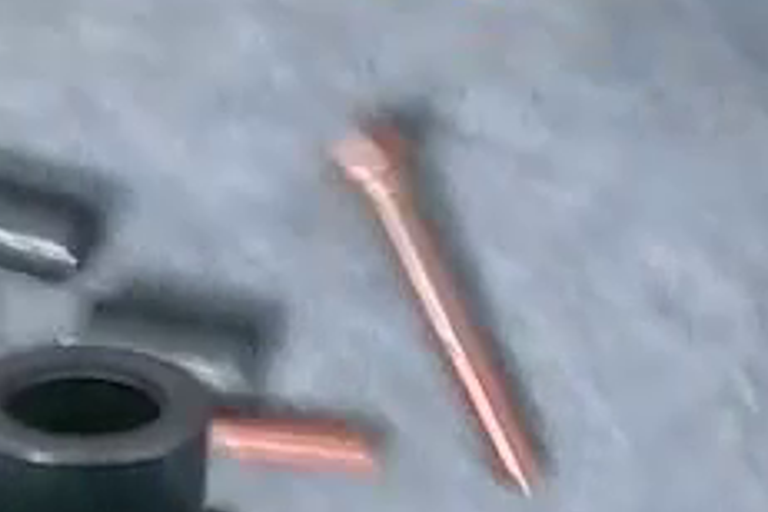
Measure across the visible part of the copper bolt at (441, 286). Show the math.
True size ≈ 7.4 cm
Opposite edges: (360, 128), (540, 476)
Size in pixels = √((540 - 360)² + (476 - 128)²) = 392 px
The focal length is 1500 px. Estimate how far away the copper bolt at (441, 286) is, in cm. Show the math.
Depth = focal length × true size / size in pixels = 1500 × 7.4 / 392 = 28.3 cm
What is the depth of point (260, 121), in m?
0.295
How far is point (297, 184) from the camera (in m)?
0.294
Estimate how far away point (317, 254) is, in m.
0.293
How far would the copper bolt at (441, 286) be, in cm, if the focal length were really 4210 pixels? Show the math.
Depth = focal length × true size / size in pixels = 4210 × 7.4 / 392 = 79.5 cm
